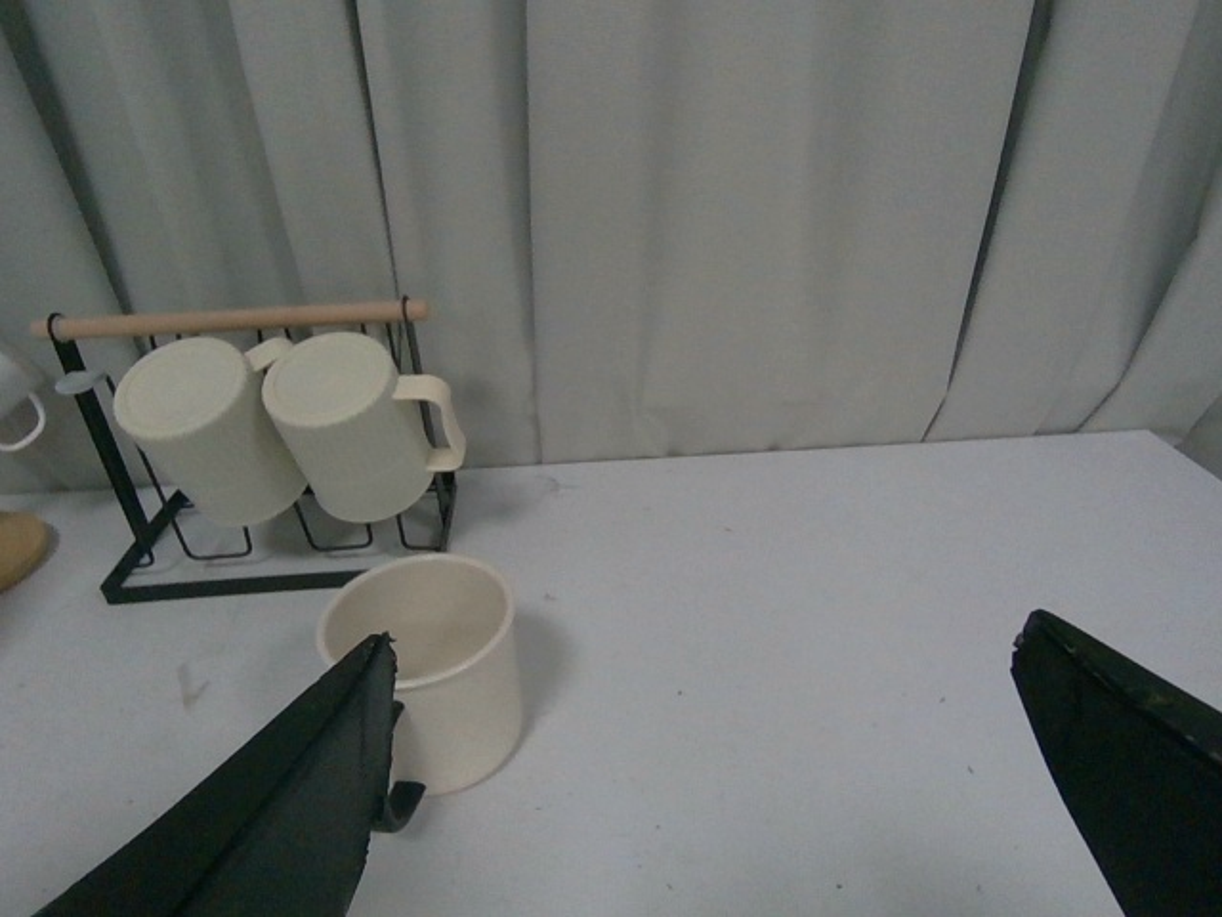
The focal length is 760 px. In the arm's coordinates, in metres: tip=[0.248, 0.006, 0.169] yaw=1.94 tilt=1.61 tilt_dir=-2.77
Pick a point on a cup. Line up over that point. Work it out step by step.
Cup: pixel (443, 606)
Spot straight below the gripper: below the image
Error right in the image ≈ -0.109 m
Error up in the image ≈ 0.261 m
Image right, in the arm's axes = (cos(yaw), sin(yaw)) = (cos(1.94), sin(1.94)) = (-0.361, 0.933)
Image up, in the arm's axes = (-sin(yaw), cos(yaw)) = (-0.933, -0.361)
Move = error right × image right + error up × image up = -0.109 × (-0.361, 0.933) + 0.261 × (-0.933, -0.361) = (-0.204, -0.196) m
Goal = tip + move = (0.248, 0.006) + (-0.204, -0.196) = (0.044, -0.190) m
Length of the move = √((-0.204)² + (-0.196)²) = 0.283 m
Lined up before the move (within 0.02 m)? 0.283 ≥ 0.02, so no
